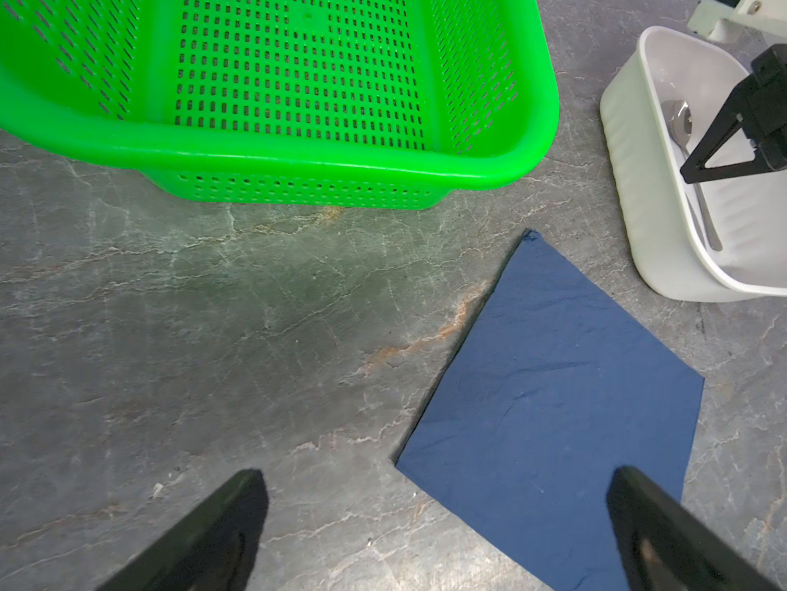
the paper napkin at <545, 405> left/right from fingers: 86 millimetres right.
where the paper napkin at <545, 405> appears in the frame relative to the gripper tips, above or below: Above.
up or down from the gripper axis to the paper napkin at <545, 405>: Down.
